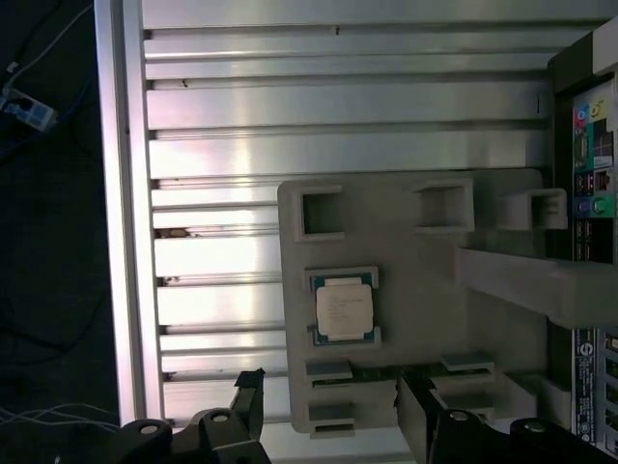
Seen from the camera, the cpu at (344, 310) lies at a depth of 295 millimeters.
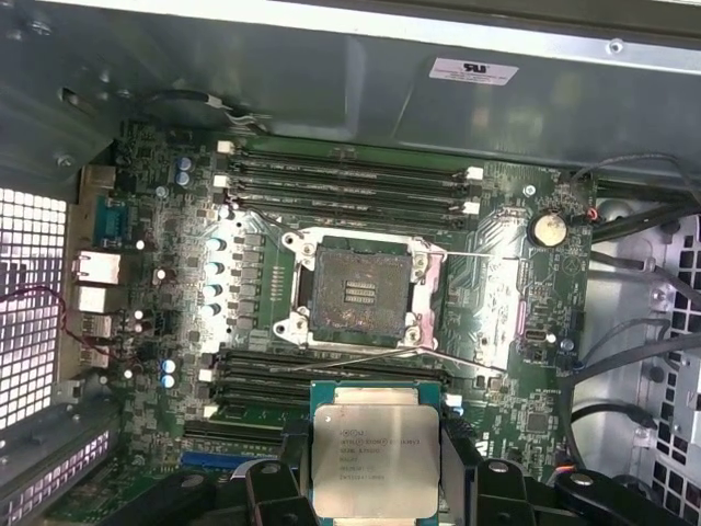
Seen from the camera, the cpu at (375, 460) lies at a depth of 142 millimeters.
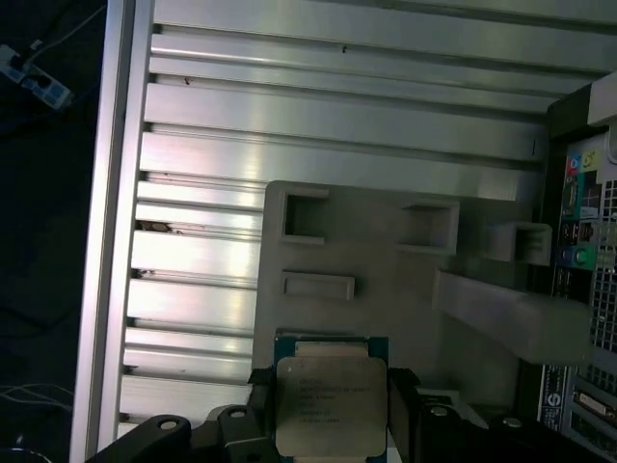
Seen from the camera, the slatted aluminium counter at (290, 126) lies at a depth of 307 millimeters.
